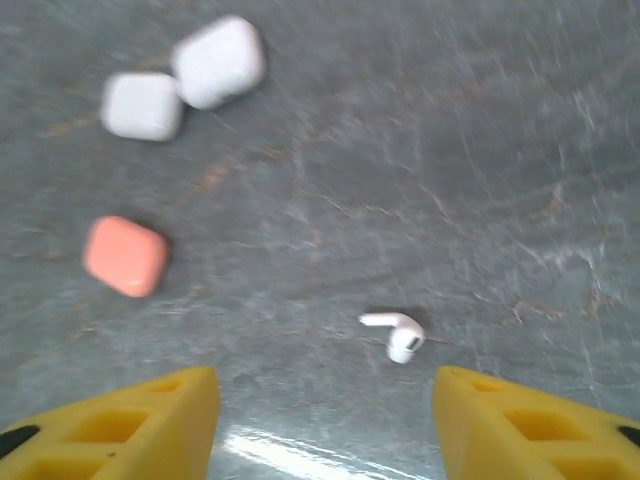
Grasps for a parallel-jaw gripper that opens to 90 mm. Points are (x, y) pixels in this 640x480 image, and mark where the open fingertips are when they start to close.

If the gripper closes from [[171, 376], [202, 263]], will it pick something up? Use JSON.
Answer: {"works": false, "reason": "misses"}

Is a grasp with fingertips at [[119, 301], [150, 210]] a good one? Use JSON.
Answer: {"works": true}

